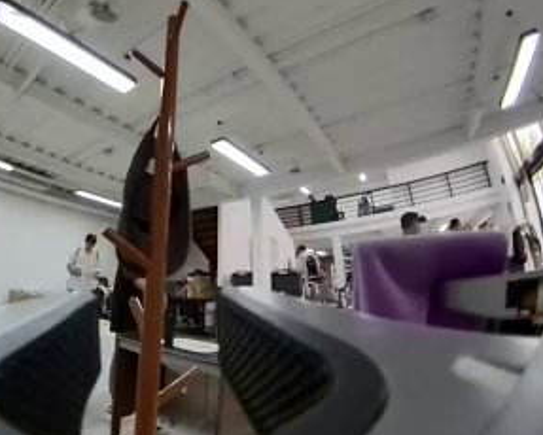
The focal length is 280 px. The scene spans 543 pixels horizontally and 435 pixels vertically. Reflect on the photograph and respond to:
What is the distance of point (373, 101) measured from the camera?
3.007 m

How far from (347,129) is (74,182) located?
163.48 inches

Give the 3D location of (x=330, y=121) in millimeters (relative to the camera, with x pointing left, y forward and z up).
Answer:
(-717, 3332, 1073)

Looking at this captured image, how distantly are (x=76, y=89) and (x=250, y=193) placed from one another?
3380mm

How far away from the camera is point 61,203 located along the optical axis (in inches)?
158.45

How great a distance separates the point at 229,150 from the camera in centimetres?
309.4

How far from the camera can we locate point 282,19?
71.12 inches

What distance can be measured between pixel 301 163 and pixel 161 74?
404.5 centimetres

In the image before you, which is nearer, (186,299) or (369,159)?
(369,159)

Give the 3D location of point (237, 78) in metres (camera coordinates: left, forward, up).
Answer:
(0.243, 2.337, 1.215)

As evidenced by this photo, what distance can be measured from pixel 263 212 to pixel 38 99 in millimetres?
3981

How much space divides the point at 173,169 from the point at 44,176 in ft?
14.385

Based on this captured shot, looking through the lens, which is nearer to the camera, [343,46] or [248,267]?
[343,46]

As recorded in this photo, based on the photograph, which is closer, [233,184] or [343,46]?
[343,46]

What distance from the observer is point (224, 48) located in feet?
6.491

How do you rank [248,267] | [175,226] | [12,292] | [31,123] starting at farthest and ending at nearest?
1. [248,267]
2. [12,292]
3. [31,123]
4. [175,226]

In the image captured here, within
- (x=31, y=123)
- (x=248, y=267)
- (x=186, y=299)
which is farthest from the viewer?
(x=248, y=267)

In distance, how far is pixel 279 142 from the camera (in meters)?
3.702

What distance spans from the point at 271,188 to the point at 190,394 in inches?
140.25

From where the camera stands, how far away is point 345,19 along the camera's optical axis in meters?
1.890

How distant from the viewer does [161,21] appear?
1590 millimetres

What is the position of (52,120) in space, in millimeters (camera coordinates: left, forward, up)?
(2462, 2457, 1066)

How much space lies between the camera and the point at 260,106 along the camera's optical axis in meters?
2.853
